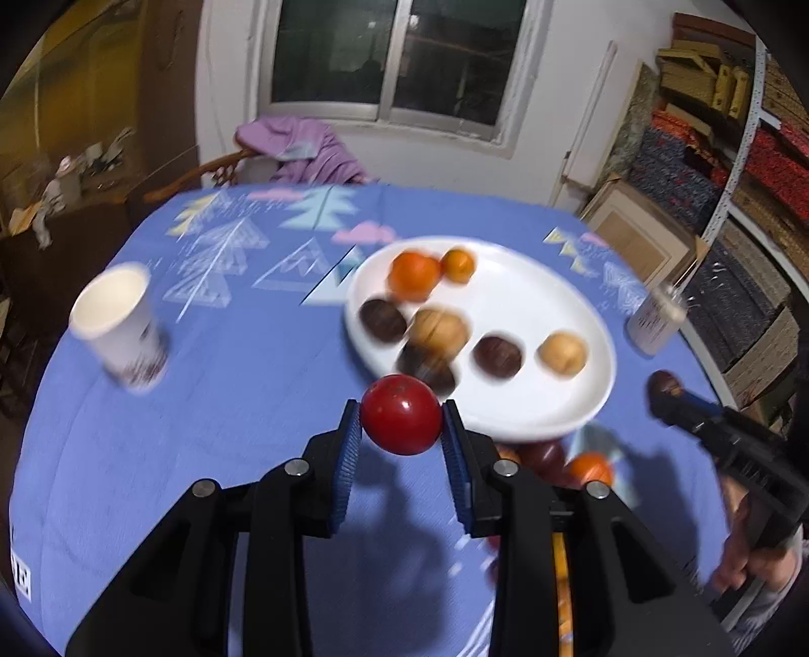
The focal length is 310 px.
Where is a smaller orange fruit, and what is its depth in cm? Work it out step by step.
Location: (456, 263)
Opposite edges: (443, 256), (472, 274)
Apparent span = √((472 − 443)² + (274 − 256)²) = 34 px
True span ≈ 3.6 cm
Distance from the camera = focal length × true span / apparent span = 310 × 3.6 / 34 = 32.8 cm
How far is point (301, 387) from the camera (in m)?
0.227
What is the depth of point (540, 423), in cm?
21.6
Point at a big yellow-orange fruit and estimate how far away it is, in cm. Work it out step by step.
Location: (414, 274)
Opposite edges: (407, 301), (421, 252)
Apparent span = √((421 − 407)² + (301 − 252)²) = 51 px
True span ≈ 4.7 cm
Distance from the camera = focal length × true span / apparent span = 310 × 4.7 / 51 = 28.6 cm
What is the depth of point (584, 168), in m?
1.179
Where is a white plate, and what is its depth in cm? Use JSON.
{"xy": [512, 295], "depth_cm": 34.0}
